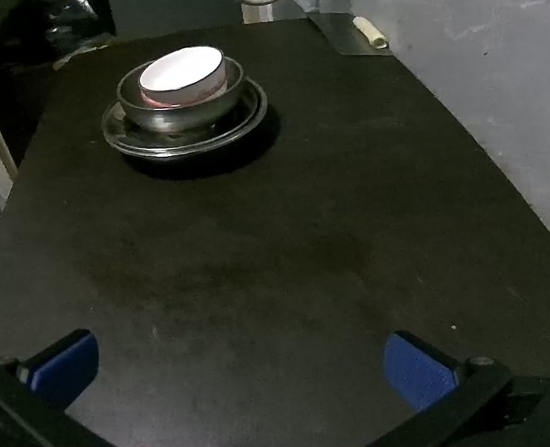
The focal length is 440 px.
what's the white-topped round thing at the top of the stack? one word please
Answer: bowl
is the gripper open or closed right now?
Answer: it's open, with the two blue pads wide apart.
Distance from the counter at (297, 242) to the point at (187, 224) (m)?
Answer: 0.09
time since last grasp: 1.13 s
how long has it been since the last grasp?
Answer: it's been 1.13 s since the last grasp.
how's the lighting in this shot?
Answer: pretty dim, a bit grainy
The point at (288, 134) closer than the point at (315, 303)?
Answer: nope
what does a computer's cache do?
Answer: it keeps often-used data close by so it can be reached faster.
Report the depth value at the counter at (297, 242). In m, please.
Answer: 0.33
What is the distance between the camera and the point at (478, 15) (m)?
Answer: 0.37
